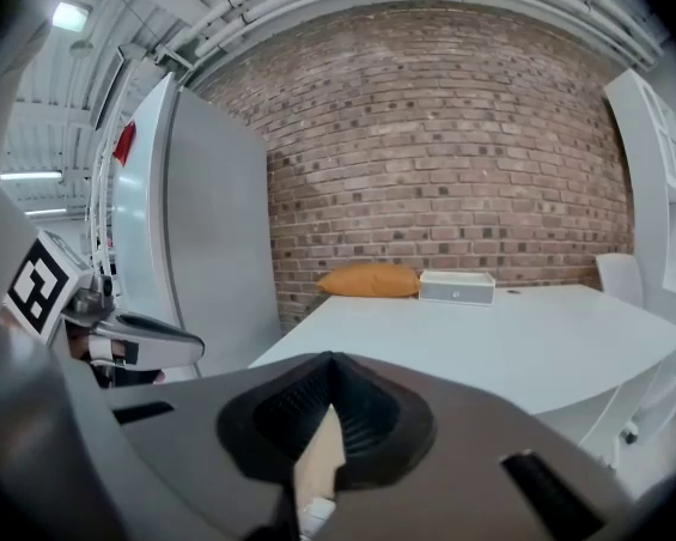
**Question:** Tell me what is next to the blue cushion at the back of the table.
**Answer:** The cushion is orange, not blue; a small grey and white box is next to it.

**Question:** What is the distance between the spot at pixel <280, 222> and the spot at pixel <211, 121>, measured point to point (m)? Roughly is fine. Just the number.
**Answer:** 0.55

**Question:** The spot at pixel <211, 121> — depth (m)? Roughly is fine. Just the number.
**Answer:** 0.44

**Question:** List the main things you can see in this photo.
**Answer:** There is a table, a cushion, a small box, a brick wall, a tall fridge-like cabinet, a chair, ceiling pipes and parts of a gripper.

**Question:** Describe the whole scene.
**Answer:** A wide-angle view over a dark gripper shows a white table against a red-brown brick wall, with an orange cushion and a small grey and white box near its back edge. A tall grey appliance or cabinet stands on the left, near a device with a black and white square marker. White pipes run along the ceiling, and a white chair is at the right.

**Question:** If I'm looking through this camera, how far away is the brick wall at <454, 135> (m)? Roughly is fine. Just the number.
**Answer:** 0.59

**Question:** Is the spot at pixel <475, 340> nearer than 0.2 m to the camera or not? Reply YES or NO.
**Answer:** NO.

